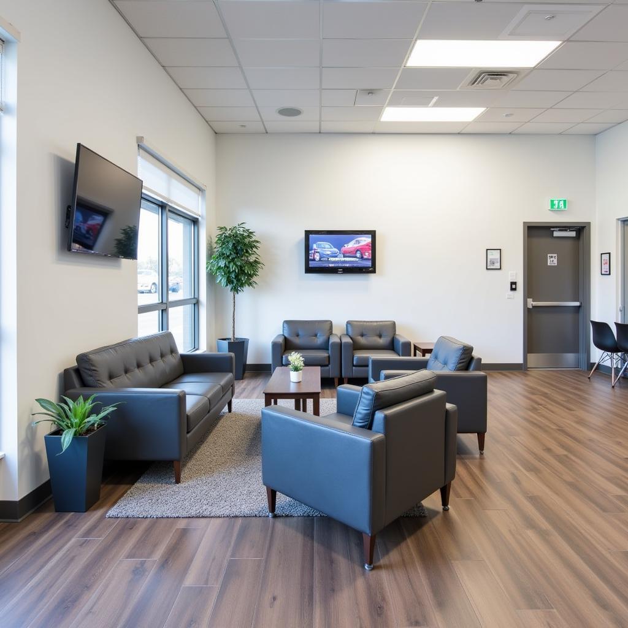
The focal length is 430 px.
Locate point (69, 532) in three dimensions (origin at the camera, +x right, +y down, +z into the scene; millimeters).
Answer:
(-1268, 1135, 2227)

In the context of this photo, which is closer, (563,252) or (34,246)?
(34,246)

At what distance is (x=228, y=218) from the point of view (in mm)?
6305

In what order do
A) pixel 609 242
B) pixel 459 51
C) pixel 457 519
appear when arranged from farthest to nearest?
pixel 609 242, pixel 459 51, pixel 457 519

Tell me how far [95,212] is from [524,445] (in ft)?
12.0

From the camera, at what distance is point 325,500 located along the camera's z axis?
207cm

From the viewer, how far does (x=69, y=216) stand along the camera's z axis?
8.95ft

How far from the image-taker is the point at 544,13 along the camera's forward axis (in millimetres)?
3342

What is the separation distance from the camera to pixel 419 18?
3418 mm

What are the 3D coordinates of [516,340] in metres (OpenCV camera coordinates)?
(3.01, 0.40, 6.39)

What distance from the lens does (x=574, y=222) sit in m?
6.32

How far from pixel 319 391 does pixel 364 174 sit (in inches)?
157

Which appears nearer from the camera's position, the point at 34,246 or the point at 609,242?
the point at 34,246

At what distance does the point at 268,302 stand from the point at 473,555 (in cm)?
468

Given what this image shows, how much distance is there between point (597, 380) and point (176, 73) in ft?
20.9

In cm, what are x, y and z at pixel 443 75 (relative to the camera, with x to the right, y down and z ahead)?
(131, -243, 436)

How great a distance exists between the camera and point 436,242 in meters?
6.30

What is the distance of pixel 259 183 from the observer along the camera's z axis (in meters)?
6.27

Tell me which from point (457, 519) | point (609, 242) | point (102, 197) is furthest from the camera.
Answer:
point (609, 242)

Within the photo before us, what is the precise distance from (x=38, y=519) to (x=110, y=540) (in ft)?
1.66

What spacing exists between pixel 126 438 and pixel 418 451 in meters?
1.77

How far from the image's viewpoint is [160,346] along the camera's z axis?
12.5ft

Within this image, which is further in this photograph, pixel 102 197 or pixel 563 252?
pixel 563 252
